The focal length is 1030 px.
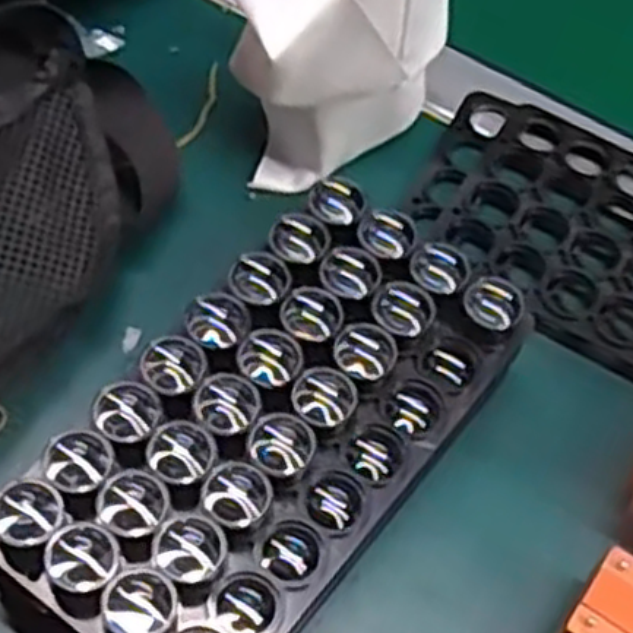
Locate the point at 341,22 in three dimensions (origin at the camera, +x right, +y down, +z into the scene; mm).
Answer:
(9, -107, 398)

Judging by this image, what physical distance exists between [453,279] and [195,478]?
122 millimetres

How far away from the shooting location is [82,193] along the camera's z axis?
16.60 inches

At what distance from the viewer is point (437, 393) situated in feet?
1.22

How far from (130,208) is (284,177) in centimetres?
7.6

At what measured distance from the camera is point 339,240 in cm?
38.7

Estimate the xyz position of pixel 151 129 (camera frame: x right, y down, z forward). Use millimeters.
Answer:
(-70, -77, 442)

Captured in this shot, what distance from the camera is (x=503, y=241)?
444mm

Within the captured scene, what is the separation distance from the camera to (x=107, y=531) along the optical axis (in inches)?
12.52

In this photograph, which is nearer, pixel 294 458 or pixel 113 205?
pixel 294 458

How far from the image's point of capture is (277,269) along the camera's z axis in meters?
0.38

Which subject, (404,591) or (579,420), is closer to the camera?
(404,591)

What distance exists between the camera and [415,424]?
1.222 ft

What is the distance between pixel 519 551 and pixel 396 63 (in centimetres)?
19.6

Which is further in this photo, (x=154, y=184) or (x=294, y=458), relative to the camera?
(x=154, y=184)

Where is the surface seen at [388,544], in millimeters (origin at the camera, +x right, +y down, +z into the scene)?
(26, 84, 375)

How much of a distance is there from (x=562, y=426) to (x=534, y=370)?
0.085ft

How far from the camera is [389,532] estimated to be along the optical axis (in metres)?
0.38

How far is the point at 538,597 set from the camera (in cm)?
36.9

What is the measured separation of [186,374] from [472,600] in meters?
0.13

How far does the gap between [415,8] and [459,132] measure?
0.08m
